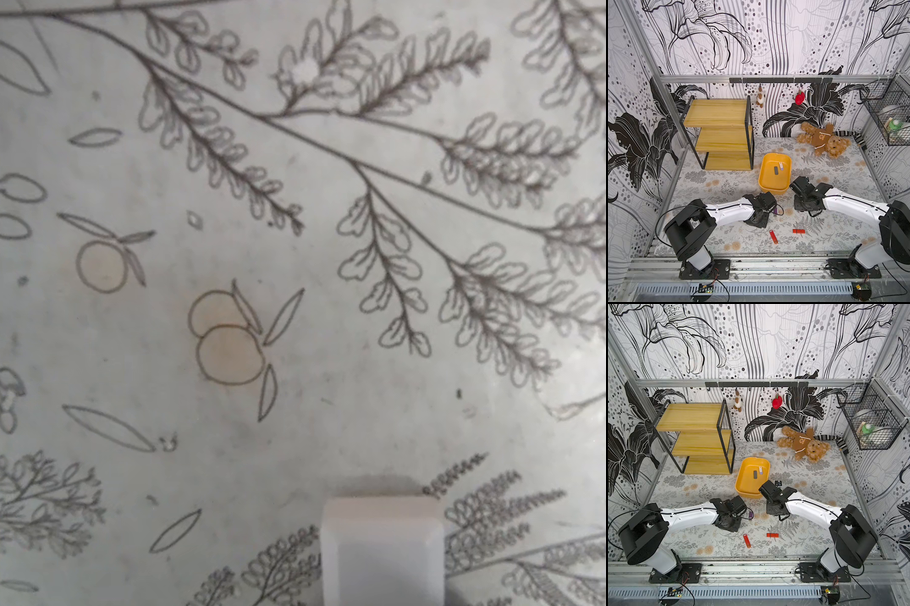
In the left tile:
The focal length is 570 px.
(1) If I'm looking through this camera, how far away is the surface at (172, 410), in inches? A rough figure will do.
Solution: 3 in
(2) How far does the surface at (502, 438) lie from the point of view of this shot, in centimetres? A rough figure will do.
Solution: 8 cm
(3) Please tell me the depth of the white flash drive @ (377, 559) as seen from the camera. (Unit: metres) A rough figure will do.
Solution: 0.08 m
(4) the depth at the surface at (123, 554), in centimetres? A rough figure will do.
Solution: 9 cm
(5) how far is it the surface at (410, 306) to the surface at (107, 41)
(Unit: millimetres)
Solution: 47 mm
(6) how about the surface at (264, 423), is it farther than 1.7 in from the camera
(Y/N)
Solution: Y
